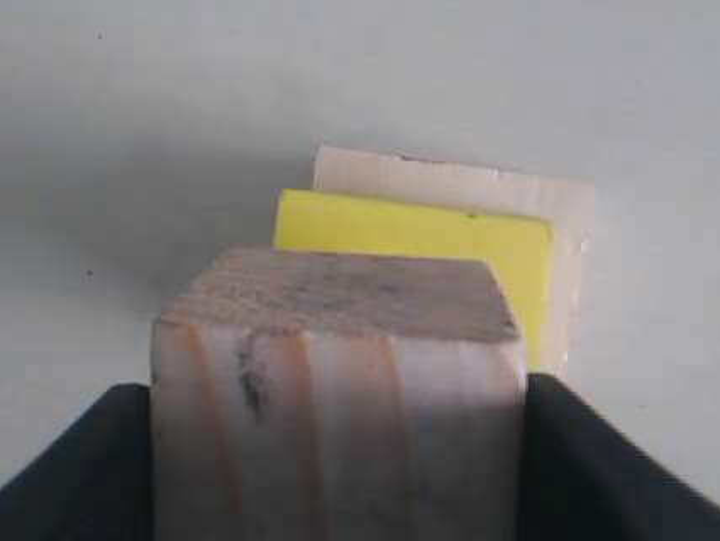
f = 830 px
Depth estimate for pixel (600, 202), please. Approximately 30.8 centimeters.
Report the depth value at pixel (173, 390). Approximately 10.3 centimeters.
What is the distance between the camera and pixel (363, 192)? Approximately 24.5 centimeters.
Estimate the camera's range to pixel (392, 173). Approximately 24.3 centimeters.
Tell me if pixel (597, 526) is beyond 4.4 centimeters from the camera. Yes.
